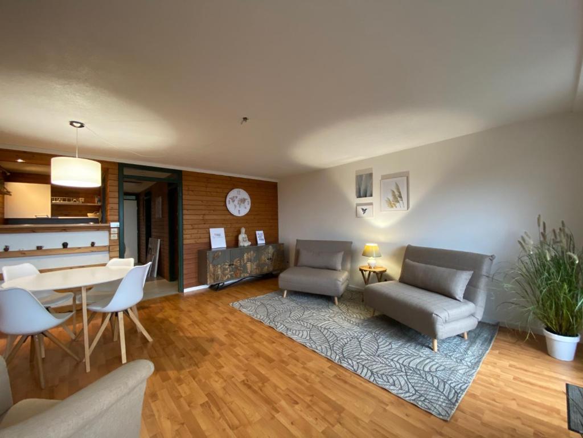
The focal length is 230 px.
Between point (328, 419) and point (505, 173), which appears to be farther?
point (505, 173)

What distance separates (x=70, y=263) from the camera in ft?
10.8

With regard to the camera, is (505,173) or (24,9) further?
(505,173)

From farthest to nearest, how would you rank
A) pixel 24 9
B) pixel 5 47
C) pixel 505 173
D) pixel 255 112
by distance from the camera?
1. pixel 505 173
2. pixel 255 112
3. pixel 5 47
4. pixel 24 9

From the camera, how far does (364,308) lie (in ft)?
10.7

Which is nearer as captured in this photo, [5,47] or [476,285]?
[5,47]

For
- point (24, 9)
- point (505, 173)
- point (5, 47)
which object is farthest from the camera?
point (505, 173)

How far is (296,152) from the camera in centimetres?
345

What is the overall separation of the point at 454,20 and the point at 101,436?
225 cm

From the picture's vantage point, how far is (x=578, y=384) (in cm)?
175

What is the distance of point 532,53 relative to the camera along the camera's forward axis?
1.43 meters

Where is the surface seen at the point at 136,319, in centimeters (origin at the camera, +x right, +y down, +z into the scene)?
(-164, 106, 243)

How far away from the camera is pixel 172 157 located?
3527 mm

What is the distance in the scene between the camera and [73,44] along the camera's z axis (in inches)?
49.8

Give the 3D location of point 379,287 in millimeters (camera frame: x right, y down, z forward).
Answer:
(1083, 844, 2838)

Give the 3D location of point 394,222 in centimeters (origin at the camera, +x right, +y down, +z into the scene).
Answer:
(162, 6, 361)

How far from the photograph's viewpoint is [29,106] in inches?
75.2

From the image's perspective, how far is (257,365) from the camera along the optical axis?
2.06 metres

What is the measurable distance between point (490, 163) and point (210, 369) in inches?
145

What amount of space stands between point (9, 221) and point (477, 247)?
6.88 m

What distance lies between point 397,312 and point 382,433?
4.26 feet

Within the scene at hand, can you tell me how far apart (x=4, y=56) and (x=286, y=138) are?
2.20 meters

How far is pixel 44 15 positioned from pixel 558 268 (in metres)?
3.93
